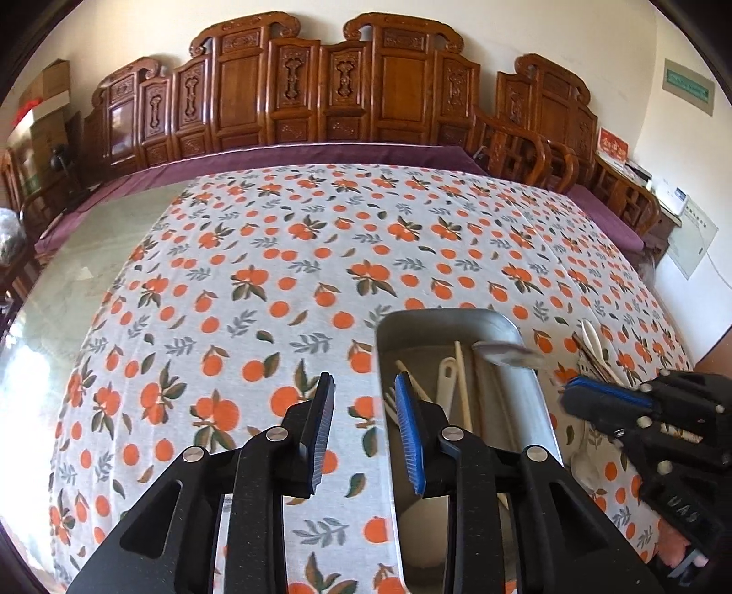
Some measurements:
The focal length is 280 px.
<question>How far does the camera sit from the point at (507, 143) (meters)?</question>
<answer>Approx. 0.773 meters</answer>
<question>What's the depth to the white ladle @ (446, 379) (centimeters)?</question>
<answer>Approx. 22.4 centimeters</answer>
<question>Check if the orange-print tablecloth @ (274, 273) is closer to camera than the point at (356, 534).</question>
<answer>Nope</answer>
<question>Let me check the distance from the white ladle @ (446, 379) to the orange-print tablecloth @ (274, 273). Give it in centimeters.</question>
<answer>Approx. 21.9 centimeters</answer>
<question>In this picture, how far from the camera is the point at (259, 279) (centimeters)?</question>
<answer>Approx. 30.5 centimeters</answer>
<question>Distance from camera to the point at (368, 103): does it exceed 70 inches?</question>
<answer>Nope</answer>
